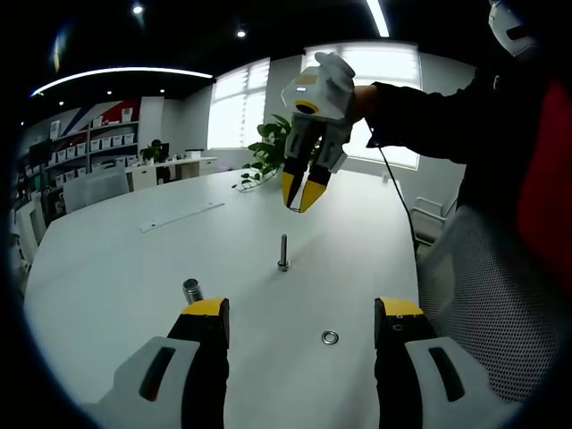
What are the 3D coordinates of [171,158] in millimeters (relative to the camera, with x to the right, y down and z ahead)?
(-2410, -1137, 2915)

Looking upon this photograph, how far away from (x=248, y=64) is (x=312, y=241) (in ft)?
13.975

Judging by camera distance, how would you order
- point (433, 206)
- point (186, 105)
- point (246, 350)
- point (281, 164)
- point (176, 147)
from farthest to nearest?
point (176, 147) → point (186, 105) → point (433, 206) → point (281, 164) → point (246, 350)

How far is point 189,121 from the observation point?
13.827 feet

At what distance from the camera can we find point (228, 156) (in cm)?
360.9

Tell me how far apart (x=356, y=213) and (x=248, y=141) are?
329.3 centimetres

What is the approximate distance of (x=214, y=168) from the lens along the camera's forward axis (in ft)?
10.690

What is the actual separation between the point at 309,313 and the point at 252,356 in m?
0.093

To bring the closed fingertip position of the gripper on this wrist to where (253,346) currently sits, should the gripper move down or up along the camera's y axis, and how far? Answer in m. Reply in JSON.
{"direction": "down", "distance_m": 0.079}

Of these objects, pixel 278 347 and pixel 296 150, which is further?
pixel 296 150

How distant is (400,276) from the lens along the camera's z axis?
0.294 m

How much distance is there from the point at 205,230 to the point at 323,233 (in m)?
0.286

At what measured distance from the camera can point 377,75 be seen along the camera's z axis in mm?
1791

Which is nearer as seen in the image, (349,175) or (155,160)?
(349,175)

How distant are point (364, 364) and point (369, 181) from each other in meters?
1.354

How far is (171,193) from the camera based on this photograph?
2.302 ft

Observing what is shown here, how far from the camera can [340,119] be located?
0.659 feet

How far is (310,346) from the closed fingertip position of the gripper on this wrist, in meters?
0.099

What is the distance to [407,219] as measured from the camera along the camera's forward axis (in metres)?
0.606

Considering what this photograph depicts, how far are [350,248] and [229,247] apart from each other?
24.9 cm

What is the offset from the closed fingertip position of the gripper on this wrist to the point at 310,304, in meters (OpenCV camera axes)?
(0.015, 0.057, 0.118)

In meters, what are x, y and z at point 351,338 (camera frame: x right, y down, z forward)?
(0.064, 0.140, 0.181)

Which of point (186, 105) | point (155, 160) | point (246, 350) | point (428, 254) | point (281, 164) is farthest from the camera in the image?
point (186, 105)

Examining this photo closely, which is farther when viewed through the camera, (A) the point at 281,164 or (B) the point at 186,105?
(B) the point at 186,105

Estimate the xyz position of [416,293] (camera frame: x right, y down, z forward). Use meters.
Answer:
(0.197, 0.125, 0.248)

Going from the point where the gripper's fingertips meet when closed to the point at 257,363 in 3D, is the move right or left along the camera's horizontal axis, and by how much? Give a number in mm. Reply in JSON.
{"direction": "left", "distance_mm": 42}

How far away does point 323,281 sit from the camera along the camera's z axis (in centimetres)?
28.1
